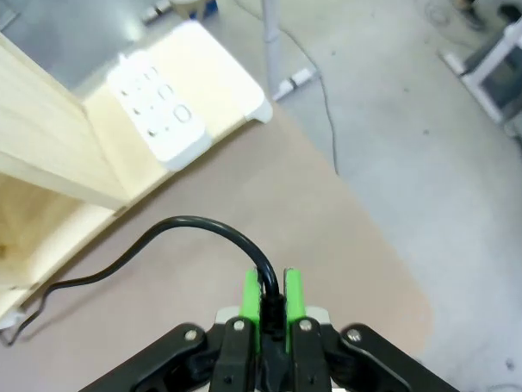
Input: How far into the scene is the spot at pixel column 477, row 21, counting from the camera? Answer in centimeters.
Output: 151.5cm
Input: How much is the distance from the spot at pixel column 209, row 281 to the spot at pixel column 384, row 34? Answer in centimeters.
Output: 166.7cm
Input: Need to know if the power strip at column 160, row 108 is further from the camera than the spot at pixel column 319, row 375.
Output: yes
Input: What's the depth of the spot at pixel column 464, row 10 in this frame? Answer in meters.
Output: 1.537m
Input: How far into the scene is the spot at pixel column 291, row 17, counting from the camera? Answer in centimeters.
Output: 152.8cm
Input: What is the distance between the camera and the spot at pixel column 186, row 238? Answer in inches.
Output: 16.7in
